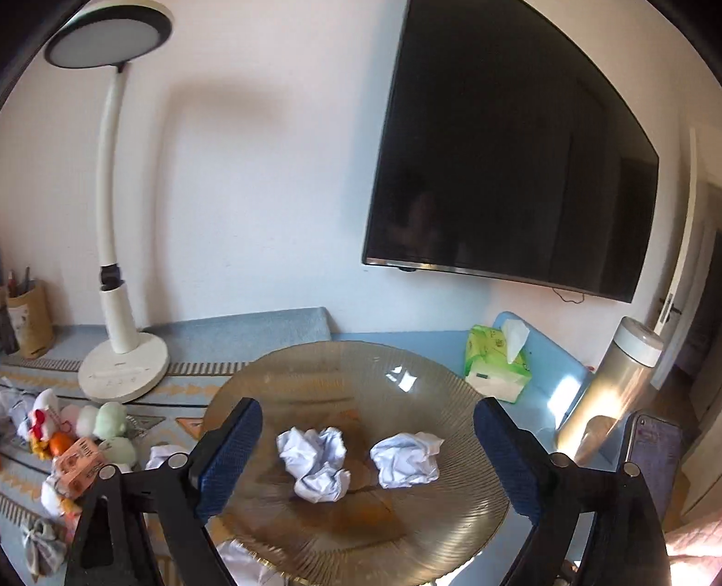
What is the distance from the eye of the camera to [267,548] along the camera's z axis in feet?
0.482

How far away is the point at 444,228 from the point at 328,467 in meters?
0.305

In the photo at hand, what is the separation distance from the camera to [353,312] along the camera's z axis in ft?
1.586

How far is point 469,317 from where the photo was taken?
0.562 metres

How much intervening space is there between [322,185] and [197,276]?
23.0 cm

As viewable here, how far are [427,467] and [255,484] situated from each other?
0.160 metres

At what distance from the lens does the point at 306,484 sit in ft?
0.620

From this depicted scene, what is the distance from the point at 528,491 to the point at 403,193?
31.9 centimetres

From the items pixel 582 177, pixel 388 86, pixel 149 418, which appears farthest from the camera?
pixel 582 177

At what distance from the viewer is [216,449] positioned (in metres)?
0.069

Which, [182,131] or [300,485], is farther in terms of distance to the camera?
[182,131]

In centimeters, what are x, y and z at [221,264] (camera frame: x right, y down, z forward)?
(-20.9, -4.7, 39.0)

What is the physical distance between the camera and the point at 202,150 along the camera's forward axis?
0.317 meters

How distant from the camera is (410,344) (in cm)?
48.9

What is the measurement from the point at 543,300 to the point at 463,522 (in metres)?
0.612

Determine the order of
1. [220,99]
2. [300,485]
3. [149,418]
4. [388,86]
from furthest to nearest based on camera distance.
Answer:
[388,86] → [220,99] → [149,418] → [300,485]

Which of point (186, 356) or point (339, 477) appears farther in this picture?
point (186, 356)

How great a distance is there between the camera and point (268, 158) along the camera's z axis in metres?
0.351

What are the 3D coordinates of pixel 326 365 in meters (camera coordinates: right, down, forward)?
(-0.038, 0.081, 0.310)

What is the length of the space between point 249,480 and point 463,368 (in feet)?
1.190

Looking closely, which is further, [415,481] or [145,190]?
[145,190]

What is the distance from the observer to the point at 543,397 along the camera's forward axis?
38.2 cm

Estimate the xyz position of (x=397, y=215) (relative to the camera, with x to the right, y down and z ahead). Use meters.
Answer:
(0.044, -0.093, 0.331)
